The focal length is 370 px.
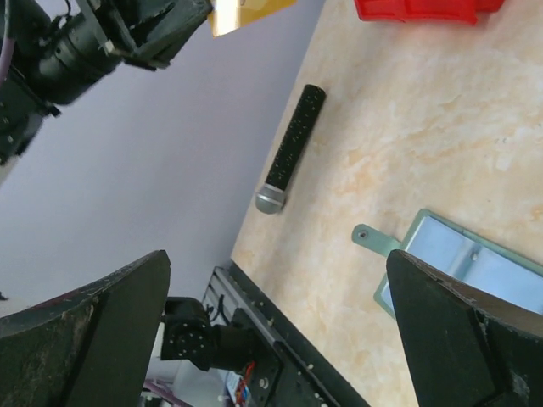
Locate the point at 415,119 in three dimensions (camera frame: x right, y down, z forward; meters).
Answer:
(0.163, -0.095, 0.408)

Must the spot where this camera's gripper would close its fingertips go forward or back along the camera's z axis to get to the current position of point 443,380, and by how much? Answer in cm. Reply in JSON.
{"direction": "back", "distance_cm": 5.4}

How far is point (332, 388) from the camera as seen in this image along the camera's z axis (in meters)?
0.393

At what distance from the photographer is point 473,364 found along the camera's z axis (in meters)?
0.080

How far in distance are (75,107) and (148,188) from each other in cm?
20.0

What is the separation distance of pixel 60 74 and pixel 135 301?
0.360 meters

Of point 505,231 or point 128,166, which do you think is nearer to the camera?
point 505,231

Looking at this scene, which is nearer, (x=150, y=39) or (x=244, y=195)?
(x=150, y=39)

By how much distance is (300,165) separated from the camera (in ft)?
2.075

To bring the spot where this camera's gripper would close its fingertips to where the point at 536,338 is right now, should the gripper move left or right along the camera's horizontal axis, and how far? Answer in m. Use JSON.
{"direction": "right", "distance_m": 0.043}

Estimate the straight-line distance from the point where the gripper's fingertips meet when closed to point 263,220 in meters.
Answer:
0.548

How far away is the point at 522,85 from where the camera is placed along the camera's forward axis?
11.85 inches

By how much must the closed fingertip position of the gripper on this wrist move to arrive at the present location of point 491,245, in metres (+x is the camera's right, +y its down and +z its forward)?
(0.169, 0.011, 0.128)

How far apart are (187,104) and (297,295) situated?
47.5 cm

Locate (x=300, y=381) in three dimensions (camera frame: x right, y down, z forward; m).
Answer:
(0.036, 0.215, 0.439)

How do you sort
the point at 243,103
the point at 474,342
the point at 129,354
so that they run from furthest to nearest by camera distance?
the point at 243,103 > the point at 129,354 > the point at 474,342

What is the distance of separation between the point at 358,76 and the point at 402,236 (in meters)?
0.293

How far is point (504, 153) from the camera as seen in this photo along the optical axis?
0.296 metres

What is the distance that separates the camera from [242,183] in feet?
2.764

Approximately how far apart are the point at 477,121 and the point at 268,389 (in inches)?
15.94

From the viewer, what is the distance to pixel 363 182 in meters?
0.456

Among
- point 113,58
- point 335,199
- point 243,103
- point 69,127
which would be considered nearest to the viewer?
point 113,58

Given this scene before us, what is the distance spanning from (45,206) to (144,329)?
0.704 metres

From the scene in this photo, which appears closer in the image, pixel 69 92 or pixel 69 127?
pixel 69 92

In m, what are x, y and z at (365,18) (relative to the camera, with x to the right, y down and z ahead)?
(0.138, -0.272, 0.531)

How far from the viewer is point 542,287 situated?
23.2cm

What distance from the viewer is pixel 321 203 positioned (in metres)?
0.533
